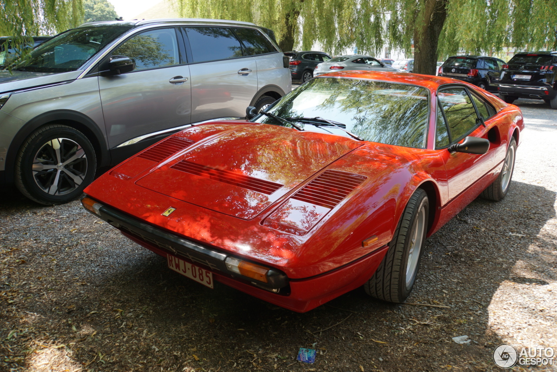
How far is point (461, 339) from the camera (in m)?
2.369
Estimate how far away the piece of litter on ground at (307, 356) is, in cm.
219.1
